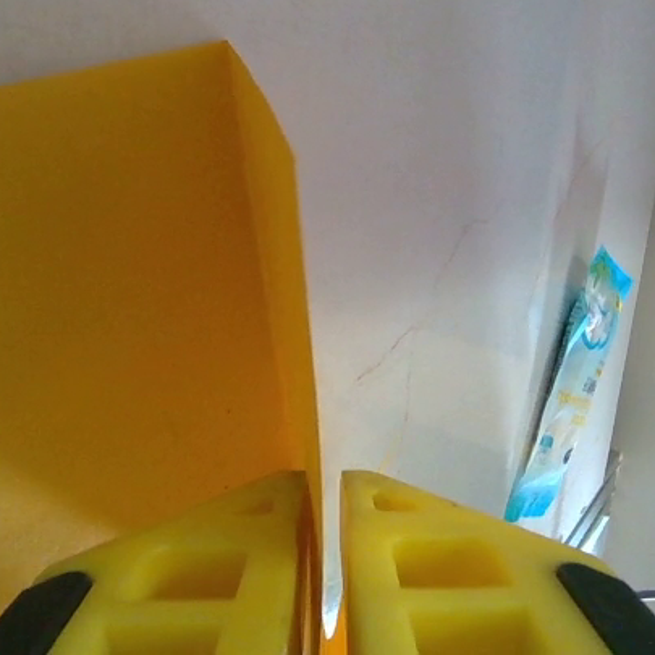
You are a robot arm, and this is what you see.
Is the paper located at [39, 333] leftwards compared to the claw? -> Yes.
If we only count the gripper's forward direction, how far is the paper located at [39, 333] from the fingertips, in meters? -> 0.03 meters.
